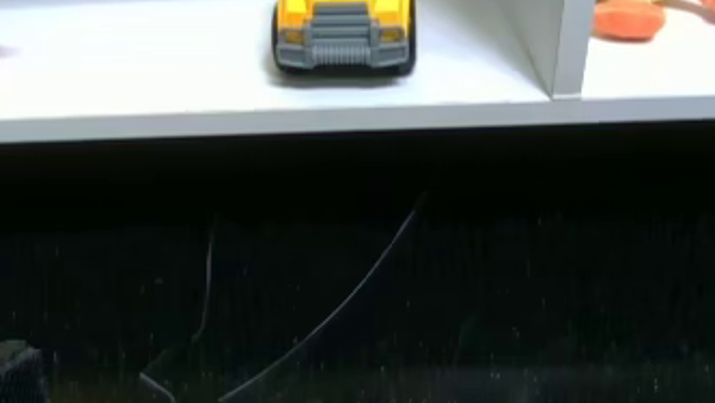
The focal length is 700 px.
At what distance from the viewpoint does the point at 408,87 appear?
303mm

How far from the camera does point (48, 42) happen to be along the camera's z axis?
1.180 feet

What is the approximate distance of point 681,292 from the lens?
331 millimetres

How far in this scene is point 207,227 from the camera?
386 mm

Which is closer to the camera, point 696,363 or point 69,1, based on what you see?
point 696,363

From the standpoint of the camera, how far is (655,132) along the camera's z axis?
445 mm

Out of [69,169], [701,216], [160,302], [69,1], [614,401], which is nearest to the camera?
[614,401]

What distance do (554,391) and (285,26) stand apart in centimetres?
18.5

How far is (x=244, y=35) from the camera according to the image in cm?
35.8

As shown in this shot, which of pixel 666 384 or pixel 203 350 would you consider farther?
pixel 203 350

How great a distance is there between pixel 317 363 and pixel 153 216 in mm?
148

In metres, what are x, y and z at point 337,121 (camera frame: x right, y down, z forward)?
(-0.009, -0.034, 0.296)

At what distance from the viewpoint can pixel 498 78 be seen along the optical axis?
0.308m

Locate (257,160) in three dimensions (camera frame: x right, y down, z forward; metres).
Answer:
(-0.063, -0.026, 0.441)

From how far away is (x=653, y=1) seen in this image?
0.347 meters

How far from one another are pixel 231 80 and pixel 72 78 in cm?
7.7

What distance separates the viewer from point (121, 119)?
295 mm

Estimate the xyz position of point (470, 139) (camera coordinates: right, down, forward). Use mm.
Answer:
(72, -40, 449)

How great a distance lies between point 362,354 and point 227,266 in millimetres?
93

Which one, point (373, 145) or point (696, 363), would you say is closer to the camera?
point (696, 363)

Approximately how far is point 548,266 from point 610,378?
72mm

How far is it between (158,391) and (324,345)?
73mm

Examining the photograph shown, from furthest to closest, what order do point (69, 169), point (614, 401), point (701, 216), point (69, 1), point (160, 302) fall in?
point (69, 169) > point (69, 1) > point (701, 216) > point (160, 302) > point (614, 401)
